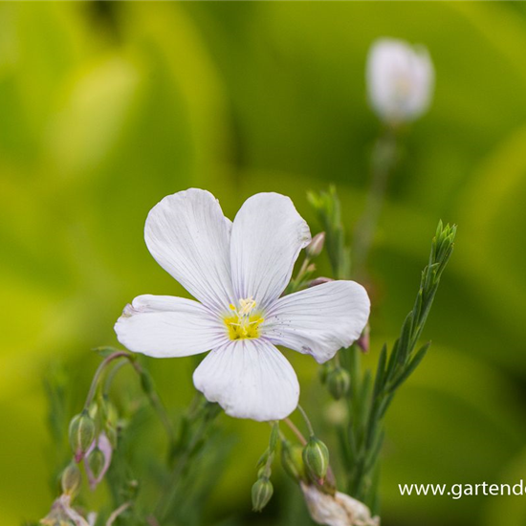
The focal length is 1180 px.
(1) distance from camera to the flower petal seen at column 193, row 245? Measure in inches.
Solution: ~4.9 inches
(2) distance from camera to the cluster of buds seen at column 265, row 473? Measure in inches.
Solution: ~4.8 inches
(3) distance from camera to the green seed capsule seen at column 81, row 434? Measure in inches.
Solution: ~4.9 inches
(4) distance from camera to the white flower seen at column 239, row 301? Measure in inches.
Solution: ~5.1 inches
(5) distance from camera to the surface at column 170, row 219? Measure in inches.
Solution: ~4.8 inches
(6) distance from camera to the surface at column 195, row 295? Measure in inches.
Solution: ~5.0 inches
